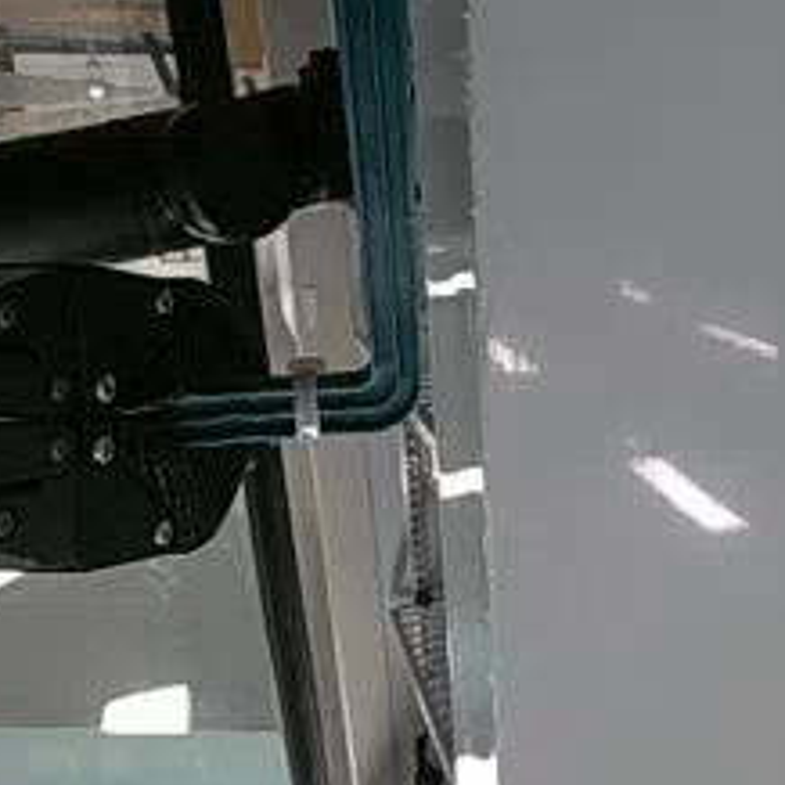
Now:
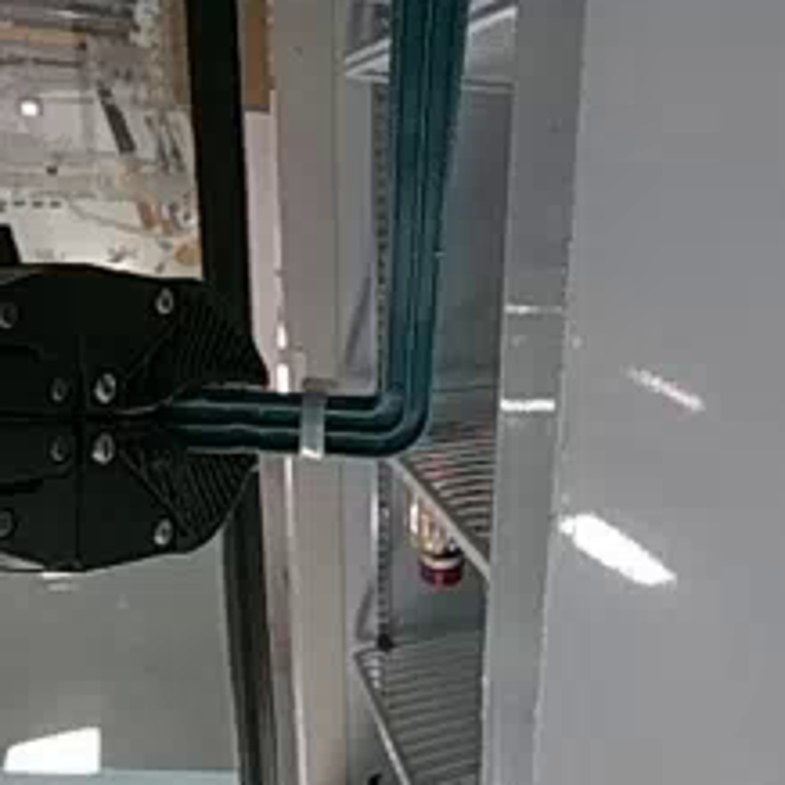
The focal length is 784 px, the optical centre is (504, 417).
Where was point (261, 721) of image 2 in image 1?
[300, 682]
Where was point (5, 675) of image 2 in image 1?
[49, 637]
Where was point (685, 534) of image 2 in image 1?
[679, 449]
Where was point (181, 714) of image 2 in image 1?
[224, 675]
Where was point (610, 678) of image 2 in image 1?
[589, 639]
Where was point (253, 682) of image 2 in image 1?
[290, 642]
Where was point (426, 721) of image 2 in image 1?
hidden
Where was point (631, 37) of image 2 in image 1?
out of view
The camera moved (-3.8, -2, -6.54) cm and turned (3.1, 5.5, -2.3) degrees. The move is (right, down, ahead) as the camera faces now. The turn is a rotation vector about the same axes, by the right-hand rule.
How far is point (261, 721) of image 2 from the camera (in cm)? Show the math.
In image 1: (300, 682)
Lens distortion: small
Corrected for the turn = (300, 682) rotated by (-3.1, -5.5, 2.3) degrees = (200, 729)
Shift in x = 200 - 261 = -61 px
Pixels from centre = 200 - 504 = -304 px
Depth = (focal length * move right - pixels from centre * move ahead) / shift = (784 * (-3.8) - (-304) * (-6.54)) / (-61) = (-2979.2 - 1988.16) / (-61) = -4967.36 / (-61) = 81.4 cm
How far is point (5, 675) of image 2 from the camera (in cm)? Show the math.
In image 1: (49, 637)
Lens distortion: small
Corrected for the turn = (49, 637) rotated by (-3.1, -5.5, 2.3) degrees = (-77, 678)
Shift in x = -77 - 5 = -82 px
Pixels from centre = -77 - 504 = -581 px
Depth = (focal length * move right - pixels from centre * move ahead) / shift = (784 * (-3.8) - (-581) * (-6.54)) / (-82) = (-2979.2 - 3799.74) / (-82) = -6778.94 / (-82) = 82.7 cm
